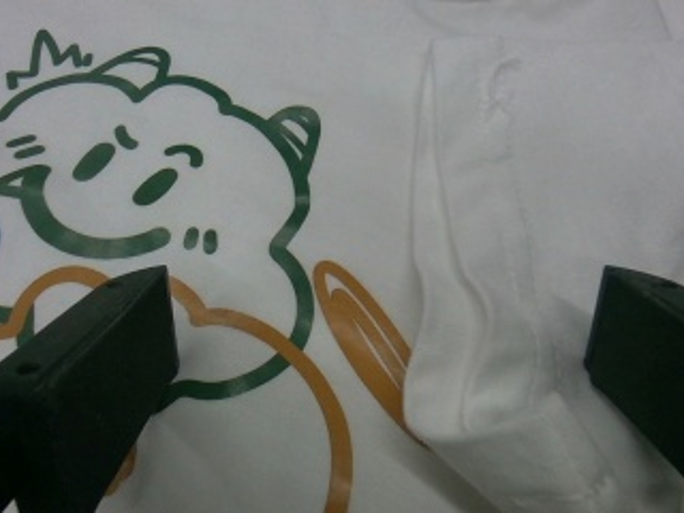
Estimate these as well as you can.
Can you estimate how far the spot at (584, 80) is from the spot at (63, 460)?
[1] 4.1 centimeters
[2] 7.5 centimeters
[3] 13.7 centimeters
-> 3
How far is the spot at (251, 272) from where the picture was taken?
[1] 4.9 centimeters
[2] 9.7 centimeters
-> 2
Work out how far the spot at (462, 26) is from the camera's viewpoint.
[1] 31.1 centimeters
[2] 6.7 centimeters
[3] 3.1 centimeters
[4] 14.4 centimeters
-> 4
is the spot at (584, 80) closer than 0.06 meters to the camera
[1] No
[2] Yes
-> 1
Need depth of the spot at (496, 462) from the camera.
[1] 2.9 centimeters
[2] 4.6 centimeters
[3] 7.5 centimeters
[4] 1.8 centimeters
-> 3
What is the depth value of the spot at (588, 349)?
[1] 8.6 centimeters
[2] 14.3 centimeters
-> 1
